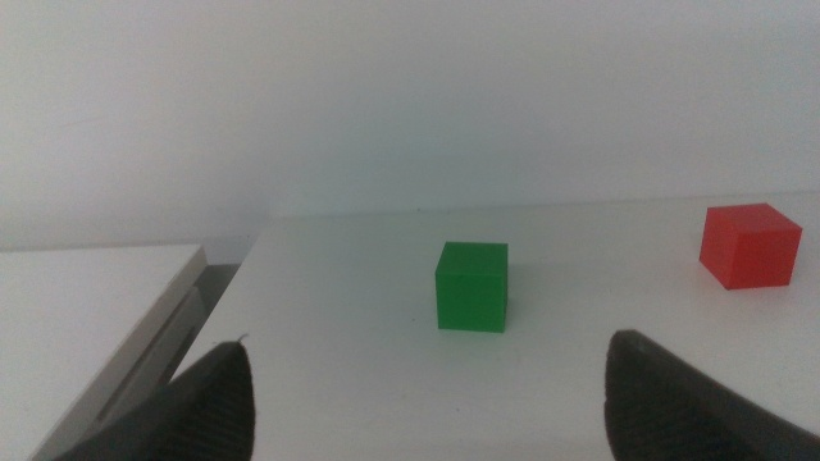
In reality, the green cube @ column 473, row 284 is 5.2 cm wide.
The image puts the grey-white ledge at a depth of 51.4 cm.
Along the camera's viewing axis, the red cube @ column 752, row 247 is 45.7 cm out.
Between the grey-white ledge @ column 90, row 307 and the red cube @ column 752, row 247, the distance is 55.5 cm.
